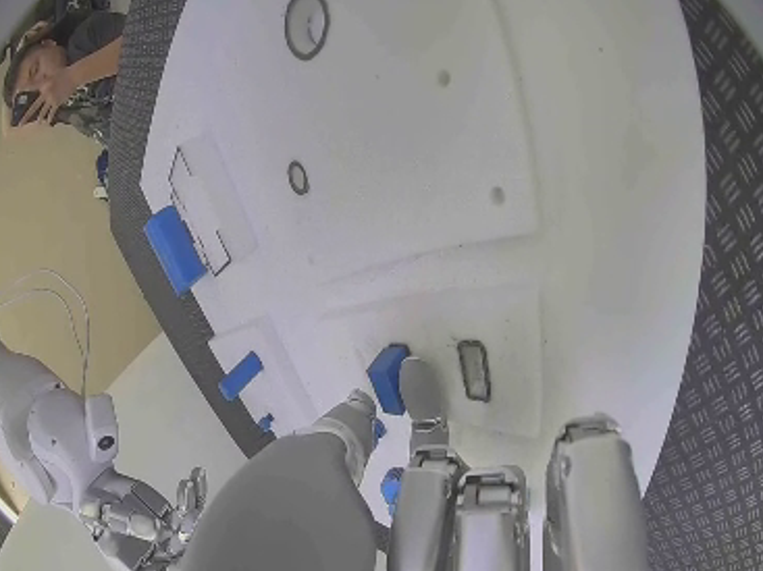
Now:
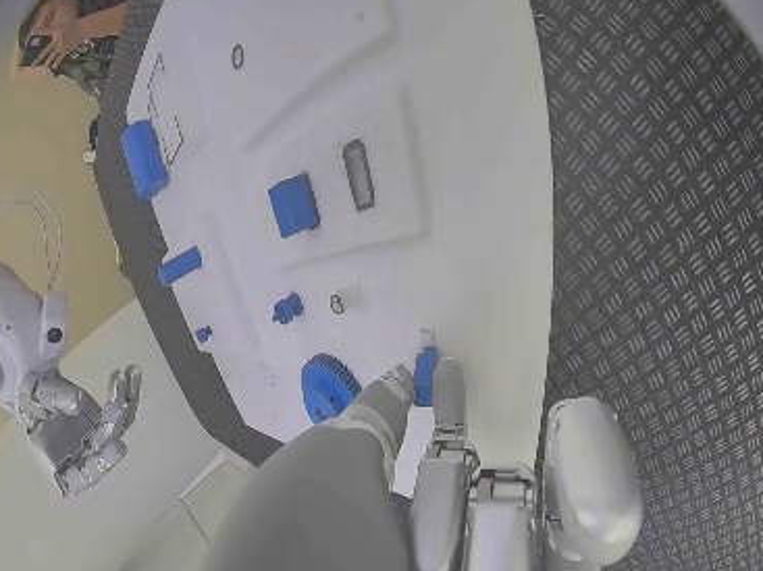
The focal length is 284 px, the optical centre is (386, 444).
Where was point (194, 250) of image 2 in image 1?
[252, 355]
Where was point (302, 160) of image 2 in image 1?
[399, 323]
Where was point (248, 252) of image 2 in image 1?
[320, 369]
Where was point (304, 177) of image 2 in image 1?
[404, 346]
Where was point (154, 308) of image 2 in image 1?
[195, 362]
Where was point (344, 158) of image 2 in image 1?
[457, 345]
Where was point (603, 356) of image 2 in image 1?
[672, 520]
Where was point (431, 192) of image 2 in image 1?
[550, 398]
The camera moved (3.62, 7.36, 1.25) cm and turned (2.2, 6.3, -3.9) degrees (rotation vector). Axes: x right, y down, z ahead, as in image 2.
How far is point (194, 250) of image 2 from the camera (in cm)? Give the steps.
Match in image 1: (252, 355)
Lens distortion: too large to triangulate
Depth by eye ≈ 18.7 cm
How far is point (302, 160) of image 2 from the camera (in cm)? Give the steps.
Match in image 1: (399, 323)
Lens distortion: too large to triangulate
Depth by eye ≈ 11.0 cm
